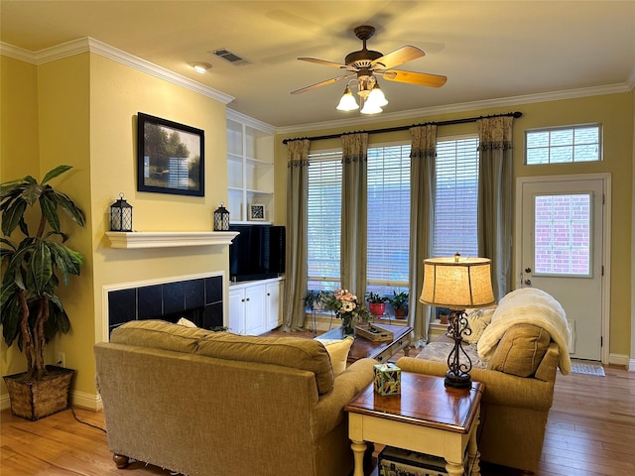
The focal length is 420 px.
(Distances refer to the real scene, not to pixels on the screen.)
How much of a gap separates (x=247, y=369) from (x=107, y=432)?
4.00 feet

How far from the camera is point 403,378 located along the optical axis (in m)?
2.42

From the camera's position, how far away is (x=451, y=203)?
5.25 metres

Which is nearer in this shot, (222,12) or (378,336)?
(222,12)

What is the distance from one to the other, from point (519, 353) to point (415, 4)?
2.31 meters

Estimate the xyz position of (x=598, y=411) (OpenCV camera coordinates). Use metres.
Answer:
(2.28, 1.40, 3.42)

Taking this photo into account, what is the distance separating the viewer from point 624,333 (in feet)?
14.9

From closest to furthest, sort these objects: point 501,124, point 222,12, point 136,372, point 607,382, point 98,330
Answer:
point 136,372 → point 222,12 → point 98,330 → point 607,382 → point 501,124

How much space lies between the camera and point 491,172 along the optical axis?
4.93 metres

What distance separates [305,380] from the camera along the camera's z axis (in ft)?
6.30

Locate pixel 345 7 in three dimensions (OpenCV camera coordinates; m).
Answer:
(0.19, -1.55, 2.84)

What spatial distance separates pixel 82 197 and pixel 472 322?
350 cm

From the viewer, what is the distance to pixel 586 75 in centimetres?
419

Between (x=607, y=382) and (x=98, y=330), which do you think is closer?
(x=98, y=330)

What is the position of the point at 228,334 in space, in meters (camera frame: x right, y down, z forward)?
(-0.49, 0.53, 2.31)

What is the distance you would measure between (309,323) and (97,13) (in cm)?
452

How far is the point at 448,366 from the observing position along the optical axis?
2365 millimetres

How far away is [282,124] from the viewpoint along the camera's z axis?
6129 millimetres

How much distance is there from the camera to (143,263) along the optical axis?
12.5 feet

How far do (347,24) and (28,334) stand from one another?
3392 millimetres

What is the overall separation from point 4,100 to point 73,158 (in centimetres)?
70

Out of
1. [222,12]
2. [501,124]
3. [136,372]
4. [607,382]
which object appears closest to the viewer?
[136,372]

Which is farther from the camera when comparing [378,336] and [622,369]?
[622,369]
